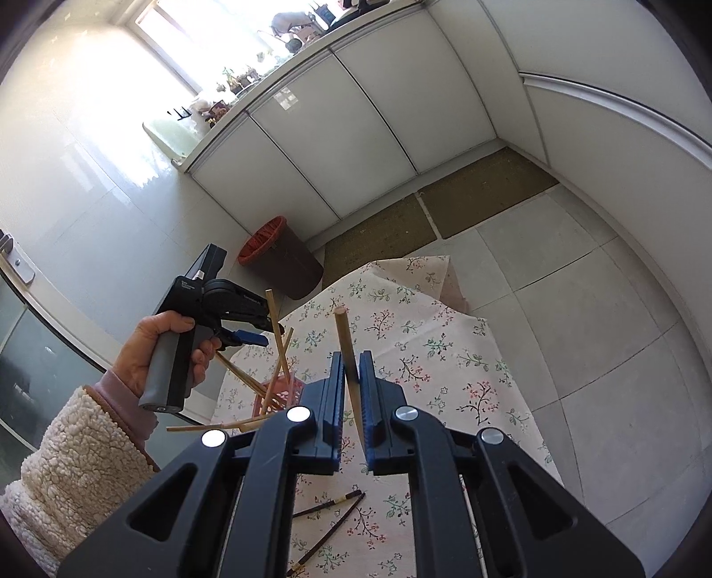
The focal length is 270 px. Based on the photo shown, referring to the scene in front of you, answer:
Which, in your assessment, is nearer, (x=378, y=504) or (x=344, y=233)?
(x=378, y=504)

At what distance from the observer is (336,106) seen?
844mm

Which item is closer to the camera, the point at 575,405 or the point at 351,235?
the point at 575,405

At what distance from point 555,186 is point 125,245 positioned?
141.8cm

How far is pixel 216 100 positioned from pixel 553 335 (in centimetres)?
189.2

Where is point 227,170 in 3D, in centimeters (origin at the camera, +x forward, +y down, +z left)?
(100.2, -52.6, 53.2)

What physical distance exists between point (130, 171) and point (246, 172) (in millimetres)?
505

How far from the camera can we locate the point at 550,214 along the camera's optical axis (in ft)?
2.106

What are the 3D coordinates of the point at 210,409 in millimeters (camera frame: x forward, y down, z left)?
(600, 299, 366)

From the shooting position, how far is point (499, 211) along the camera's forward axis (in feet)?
2.562

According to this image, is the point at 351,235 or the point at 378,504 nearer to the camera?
the point at 378,504

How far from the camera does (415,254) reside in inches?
35.65

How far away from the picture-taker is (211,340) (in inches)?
10.84

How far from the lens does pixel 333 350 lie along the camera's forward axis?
0.470 meters

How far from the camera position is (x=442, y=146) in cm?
95.8

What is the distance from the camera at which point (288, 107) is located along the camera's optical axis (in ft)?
2.739

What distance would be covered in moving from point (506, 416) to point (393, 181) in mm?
1033

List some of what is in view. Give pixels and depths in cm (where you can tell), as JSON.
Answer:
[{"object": "glass door", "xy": [36, 356]}, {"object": "single bamboo chopstick", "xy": [345, 338], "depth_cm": 11.3}, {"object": "holder", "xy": [281, 394]}, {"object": "orange liner", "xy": [260, 239]}]
